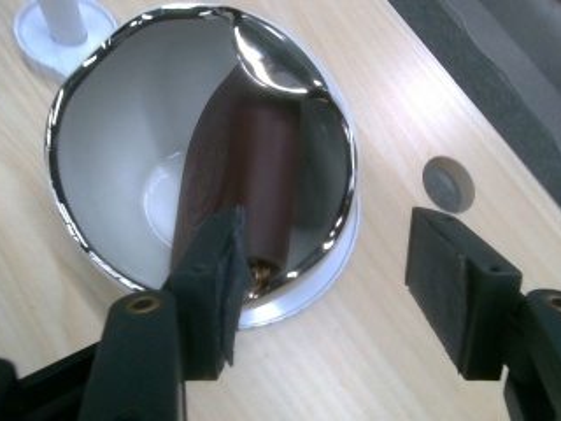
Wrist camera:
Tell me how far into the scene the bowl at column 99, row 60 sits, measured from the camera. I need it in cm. 16.2 cm
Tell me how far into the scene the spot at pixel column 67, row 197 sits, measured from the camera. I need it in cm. 15.7 cm
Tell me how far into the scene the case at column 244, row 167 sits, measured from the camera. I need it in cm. 14.4 cm
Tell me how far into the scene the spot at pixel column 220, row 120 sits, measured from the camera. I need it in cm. 16.1 cm
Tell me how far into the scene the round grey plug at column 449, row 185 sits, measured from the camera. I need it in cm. 31.6 cm
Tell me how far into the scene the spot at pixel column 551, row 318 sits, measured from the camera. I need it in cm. 6.0 cm
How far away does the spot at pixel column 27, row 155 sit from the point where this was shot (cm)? 22.6 cm
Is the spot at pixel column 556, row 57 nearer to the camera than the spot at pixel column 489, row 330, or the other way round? the spot at pixel column 489, row 330
